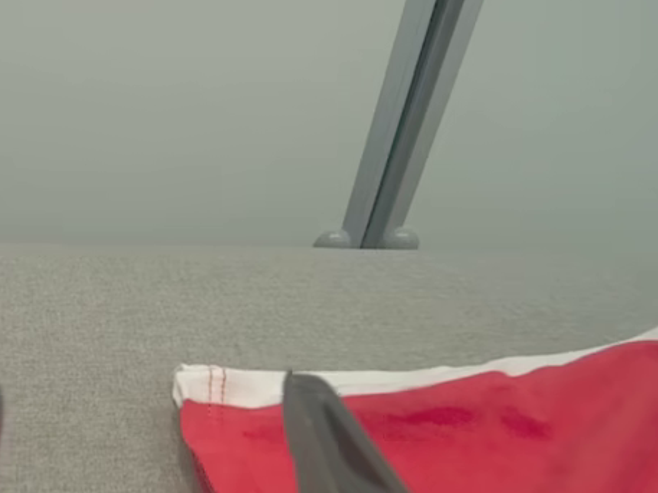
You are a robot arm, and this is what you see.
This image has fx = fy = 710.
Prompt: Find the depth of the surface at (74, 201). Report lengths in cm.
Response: About 62.9 cm.

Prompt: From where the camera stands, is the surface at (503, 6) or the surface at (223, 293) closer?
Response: The surface at (223, 293).

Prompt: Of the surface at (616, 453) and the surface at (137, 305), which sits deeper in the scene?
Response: The surface at (137, 305).

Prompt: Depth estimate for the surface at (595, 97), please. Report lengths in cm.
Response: About 78.2 cm.

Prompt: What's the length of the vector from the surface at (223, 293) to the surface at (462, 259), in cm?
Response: About 16.8 cm.

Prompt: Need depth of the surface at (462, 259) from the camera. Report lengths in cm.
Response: About 45.4 cm.

